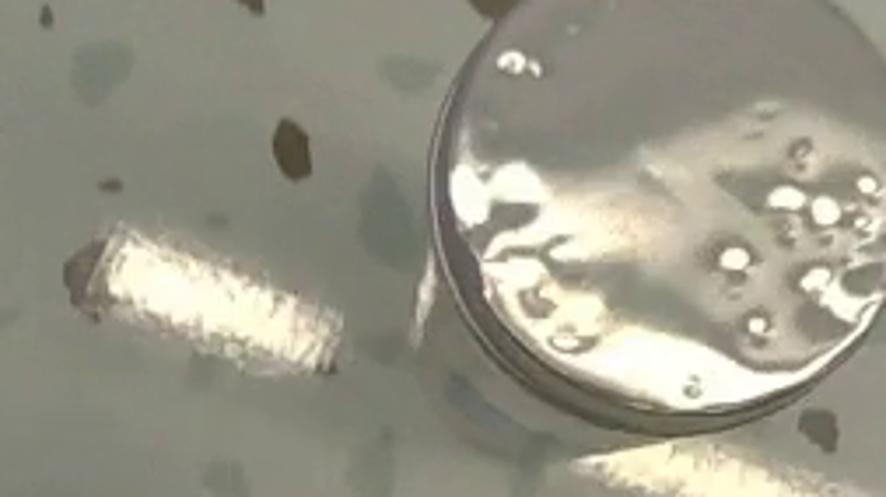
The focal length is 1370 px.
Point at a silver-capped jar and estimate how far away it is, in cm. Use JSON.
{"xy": [677, 232], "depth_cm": 15.6}
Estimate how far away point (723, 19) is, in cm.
16.0
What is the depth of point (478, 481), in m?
0.297
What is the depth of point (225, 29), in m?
0.300
